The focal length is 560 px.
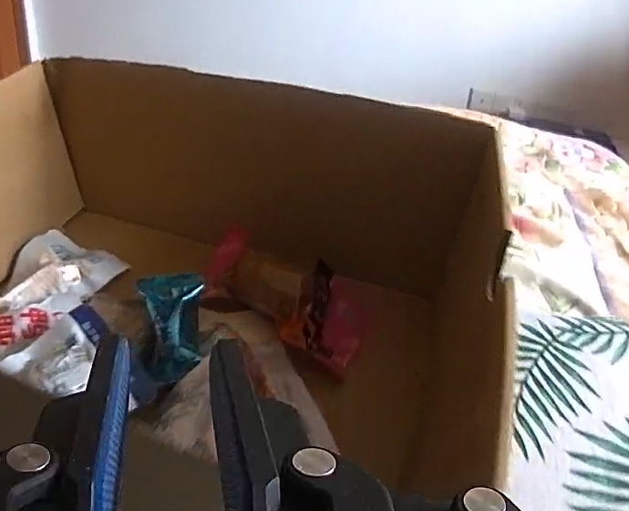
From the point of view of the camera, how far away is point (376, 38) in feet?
6.184

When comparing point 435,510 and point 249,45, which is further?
point 249,45

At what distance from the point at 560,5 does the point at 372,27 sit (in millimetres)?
696

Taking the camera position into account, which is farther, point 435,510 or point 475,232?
point 475,232

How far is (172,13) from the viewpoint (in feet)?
6.304

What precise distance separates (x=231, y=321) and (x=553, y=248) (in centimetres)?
74.5

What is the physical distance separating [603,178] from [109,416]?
121.7 centimetres

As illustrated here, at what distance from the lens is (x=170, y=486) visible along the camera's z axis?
5.55 inches

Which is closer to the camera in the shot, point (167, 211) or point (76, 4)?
point (167, 211)

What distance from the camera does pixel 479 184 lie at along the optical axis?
0.299 meters

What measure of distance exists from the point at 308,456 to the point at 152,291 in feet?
0.742

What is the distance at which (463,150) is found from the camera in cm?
30.7

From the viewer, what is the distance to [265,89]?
31.7cm

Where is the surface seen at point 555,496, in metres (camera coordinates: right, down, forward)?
(0.132, 0.124, 0.256)

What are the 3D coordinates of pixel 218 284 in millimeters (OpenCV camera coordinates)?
(-57, 17, 334)

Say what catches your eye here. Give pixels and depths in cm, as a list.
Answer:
- teal wrapper (173, 322): 27.7 cm
- box (273, 149): 33.6 cm

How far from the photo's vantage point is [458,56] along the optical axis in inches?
73.60

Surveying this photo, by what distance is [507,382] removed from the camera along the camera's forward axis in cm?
15.5
